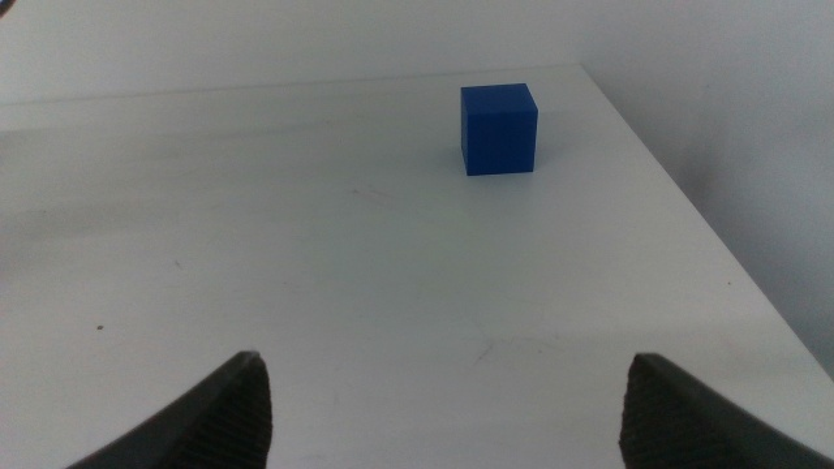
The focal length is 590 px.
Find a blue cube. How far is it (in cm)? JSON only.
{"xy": [499, 128], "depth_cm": 42.6}
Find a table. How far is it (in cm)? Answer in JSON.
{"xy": [326, 261], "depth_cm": 37.4}
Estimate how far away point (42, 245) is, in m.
0.405
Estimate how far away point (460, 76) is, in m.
0.623
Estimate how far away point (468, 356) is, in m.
0.301
